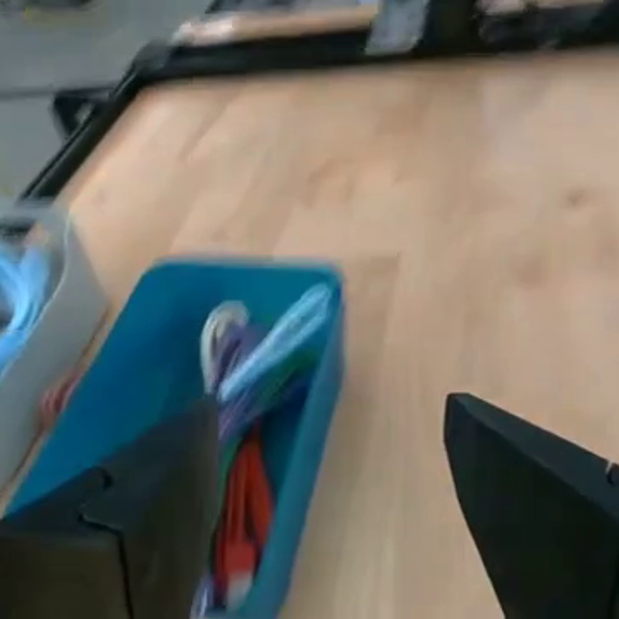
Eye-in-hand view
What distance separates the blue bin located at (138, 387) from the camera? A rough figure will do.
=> 0.32 m
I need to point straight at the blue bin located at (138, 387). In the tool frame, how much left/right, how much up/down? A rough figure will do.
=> Left by 0.09 m and down by 0.09 m
